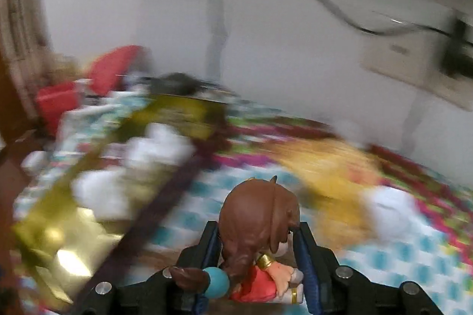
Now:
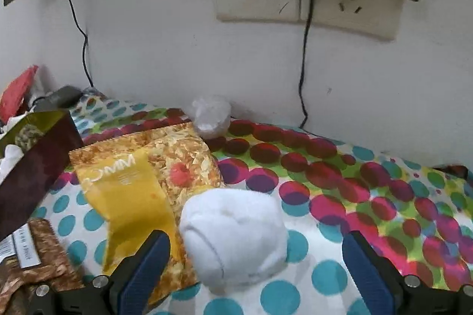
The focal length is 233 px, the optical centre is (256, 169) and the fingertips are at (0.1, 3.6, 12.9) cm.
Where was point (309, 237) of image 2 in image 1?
[416, 221]
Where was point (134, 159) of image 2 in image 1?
[331, 160]
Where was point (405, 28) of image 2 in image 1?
out of view
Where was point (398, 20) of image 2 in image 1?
out of view
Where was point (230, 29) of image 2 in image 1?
[367, 75]
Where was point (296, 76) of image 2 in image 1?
[405, 118]
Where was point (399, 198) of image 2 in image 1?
[458, 207]
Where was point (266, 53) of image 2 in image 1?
[392, 100]
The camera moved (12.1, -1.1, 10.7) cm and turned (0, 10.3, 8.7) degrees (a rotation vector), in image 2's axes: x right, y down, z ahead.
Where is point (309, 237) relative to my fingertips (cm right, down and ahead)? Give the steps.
In image 1: (416, 221)
Lens distortion: too large to triangulate
Estimated depth ~ 15.6 cm
Right of the camera ~ 3.8 cm
Down from the camera ~ 4.8 cm
Offset = (right, down, depth) - fingertips = (3.8, 4.8, 15.6) - (0.1, 3.6, 12.9) = (3.7, 1.2, 2.7) cm
Between the fingers? no
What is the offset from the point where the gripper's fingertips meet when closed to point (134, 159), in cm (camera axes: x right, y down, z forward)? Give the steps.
In image 1: (331, 160)
Lens distortion: too large to triangulate
Estimated depth ~ 14.1 cm
Right of the camera ~ -8.2 cm
Down from the camera ~ -0.6 cm
Offset = (right, down, depth) - fingertips = (-8.2, -0.6, 14.1) - (0.1, 3.6, 12.9) = (-8.3, -4.2, 1.2) cm
Between the fingers? no
